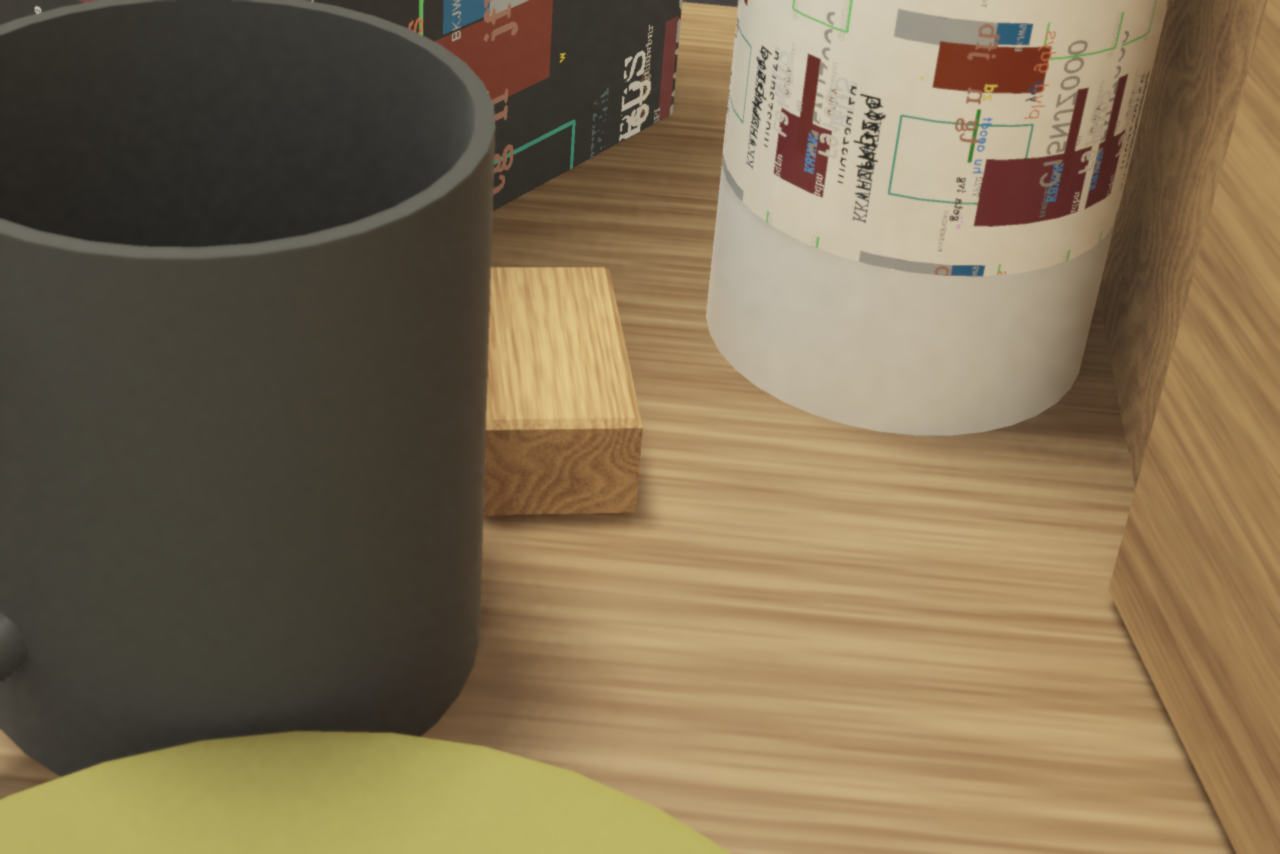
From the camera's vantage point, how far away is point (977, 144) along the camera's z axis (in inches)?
14.92

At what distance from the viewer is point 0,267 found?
263mm

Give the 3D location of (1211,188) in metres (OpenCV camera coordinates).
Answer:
(0.109, -0.046, 0.372)

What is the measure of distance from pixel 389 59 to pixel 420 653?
99 millimetres

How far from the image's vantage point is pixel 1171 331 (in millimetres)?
392

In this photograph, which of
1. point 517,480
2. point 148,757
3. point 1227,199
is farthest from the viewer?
point 517,480

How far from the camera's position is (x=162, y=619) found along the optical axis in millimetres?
293

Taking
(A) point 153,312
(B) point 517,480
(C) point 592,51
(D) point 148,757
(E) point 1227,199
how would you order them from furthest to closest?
(C) point 592,51, (B) point 517,480, (E) point 1227,199, (D) point 148,757, (A) point 153,312

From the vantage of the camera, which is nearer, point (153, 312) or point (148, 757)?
point (153, 312)

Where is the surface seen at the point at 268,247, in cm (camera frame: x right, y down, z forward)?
(-5.0, -2.4, 26.2)

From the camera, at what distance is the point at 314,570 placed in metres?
0.295

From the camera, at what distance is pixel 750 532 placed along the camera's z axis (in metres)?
0.387

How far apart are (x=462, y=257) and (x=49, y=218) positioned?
8.9 cm

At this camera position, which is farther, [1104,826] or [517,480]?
[517,480]

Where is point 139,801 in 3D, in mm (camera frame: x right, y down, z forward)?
(-75, 56, 292)

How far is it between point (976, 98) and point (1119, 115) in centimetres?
3.7

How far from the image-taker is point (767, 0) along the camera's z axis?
38.9 centimetres

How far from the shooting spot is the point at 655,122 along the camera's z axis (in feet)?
1.747

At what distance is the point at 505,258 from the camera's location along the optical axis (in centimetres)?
46.8

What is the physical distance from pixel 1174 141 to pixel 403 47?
0.574 ft

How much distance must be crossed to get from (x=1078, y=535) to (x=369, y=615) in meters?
0.158

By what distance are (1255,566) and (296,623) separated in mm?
153
